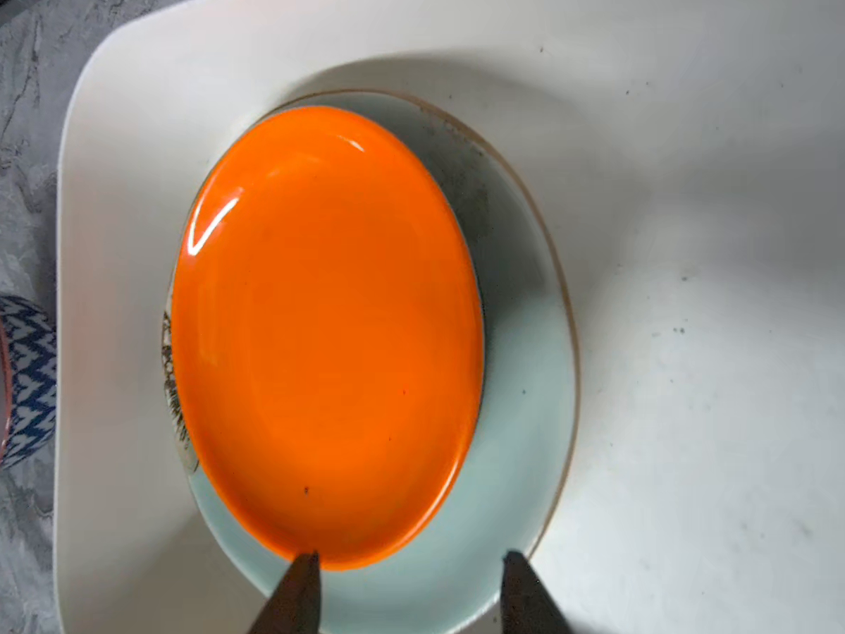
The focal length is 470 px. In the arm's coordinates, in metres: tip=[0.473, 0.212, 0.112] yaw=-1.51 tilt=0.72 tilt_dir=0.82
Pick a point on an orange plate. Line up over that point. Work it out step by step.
Orange plate: pixel (325, 290)
Spot straight below the gripper: (508, 486)
Gap right in the picture ≈ -0.066 m
Gap up in the picture ≈ 0.059 m
Picture right, in the arm's axes = (cos(yaw), sin(yaw)) = (cos(-1.51), sin(-1.51)) = (0.061, -0.998)
Picture up, in the arm's axes = (-sin(yaw), cos(yaw)) = (0.998, 0.061)
Move = gap right · picture right + gap up · picture up = -0.066 · (0.061, -0.998) + 0.059 · (0.998, 0.061) = (0.055, 0.069) m
Target = tip + move = (0.473, 0.212) + (0.055, 0.069) = (0.528, 0.281) m
Length of the move = √(0.055² + 0.069²) = 0.088 m
Lined up before the move (within 0.02 m)? 0.088 ≥ 0.02, so no
